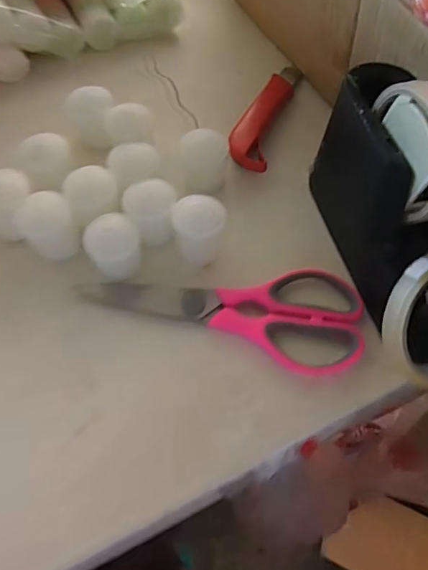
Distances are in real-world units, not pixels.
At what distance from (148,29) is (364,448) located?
0.525m

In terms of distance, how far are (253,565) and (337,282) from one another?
76.0 cm

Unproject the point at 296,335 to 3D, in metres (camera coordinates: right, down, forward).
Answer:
(0.057, 0.035, 0.337)

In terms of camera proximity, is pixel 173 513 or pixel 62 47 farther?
pixel 62 47

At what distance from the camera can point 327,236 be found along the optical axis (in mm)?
381

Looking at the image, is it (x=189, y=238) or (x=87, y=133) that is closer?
(x=189, y=238)

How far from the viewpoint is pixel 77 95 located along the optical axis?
1.289 ft

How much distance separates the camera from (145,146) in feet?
1.231

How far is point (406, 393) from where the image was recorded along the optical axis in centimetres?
32.6

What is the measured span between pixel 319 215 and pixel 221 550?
2.492ft

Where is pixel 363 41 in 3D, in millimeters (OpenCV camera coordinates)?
(114, -187, 366)

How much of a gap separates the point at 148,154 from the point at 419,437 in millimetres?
391

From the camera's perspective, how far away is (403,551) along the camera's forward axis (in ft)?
2.283

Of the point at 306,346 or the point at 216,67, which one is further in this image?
the point at 216,67

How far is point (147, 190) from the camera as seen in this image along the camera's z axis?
1.144 feet

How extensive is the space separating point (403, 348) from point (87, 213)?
236mm

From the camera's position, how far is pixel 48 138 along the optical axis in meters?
0.381

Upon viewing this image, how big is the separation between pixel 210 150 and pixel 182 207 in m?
0.067

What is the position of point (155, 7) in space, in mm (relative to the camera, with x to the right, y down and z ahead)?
(-58, -276, 478)

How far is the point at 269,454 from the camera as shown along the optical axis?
306mm

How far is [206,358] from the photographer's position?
1.081 feet

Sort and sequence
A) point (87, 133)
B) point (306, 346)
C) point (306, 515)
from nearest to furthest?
point (306, 346)
point (87, 133)
point (306, 515)

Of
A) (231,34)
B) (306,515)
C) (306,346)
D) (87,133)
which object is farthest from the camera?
(306,515)
